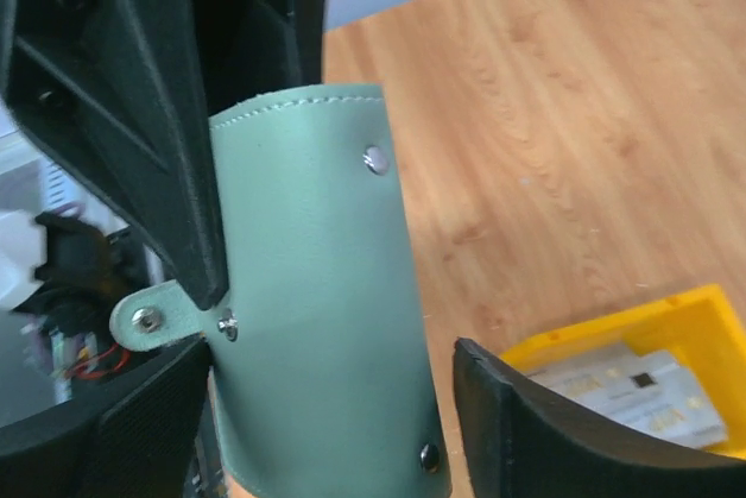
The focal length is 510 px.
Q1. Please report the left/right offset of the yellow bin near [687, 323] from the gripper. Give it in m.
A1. 0.266 metres to the right

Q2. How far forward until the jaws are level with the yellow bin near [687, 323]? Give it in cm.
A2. about 14.9 centimetres

